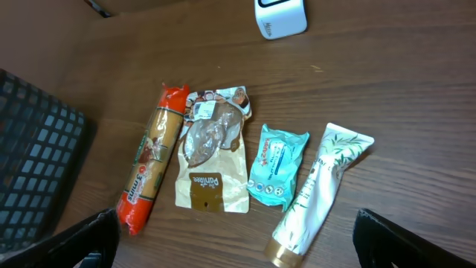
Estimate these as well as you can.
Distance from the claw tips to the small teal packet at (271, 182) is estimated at 276 millimeters.
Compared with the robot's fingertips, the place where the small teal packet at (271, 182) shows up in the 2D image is higher.
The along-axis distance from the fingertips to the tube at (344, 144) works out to 216 millimeters.
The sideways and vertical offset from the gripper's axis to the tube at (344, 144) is 144 millimeters to the right and 76 millimeters down.
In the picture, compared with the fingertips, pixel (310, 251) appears lower.
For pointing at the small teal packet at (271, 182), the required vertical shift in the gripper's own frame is down.
